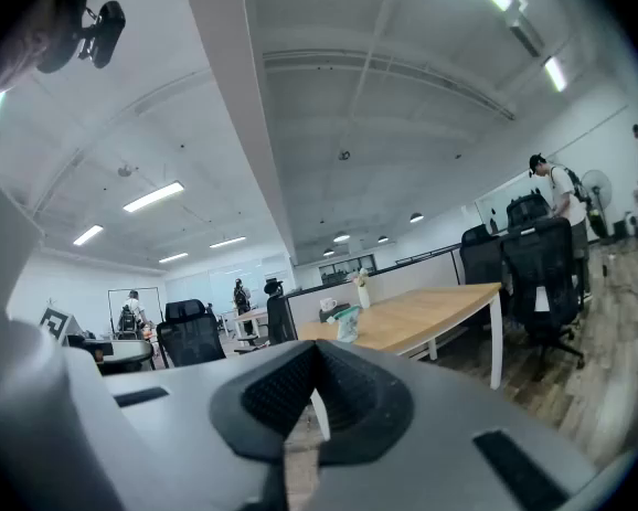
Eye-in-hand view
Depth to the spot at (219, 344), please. Roughly 118.1cm.
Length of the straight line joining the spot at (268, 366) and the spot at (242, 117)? About 128.1cm.
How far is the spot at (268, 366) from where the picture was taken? It's 6.3cm away.
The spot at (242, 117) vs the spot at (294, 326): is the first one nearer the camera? yes
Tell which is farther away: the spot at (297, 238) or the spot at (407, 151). I think the spot at (297, 238).
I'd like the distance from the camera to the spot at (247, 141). The depth is 102.4cm.
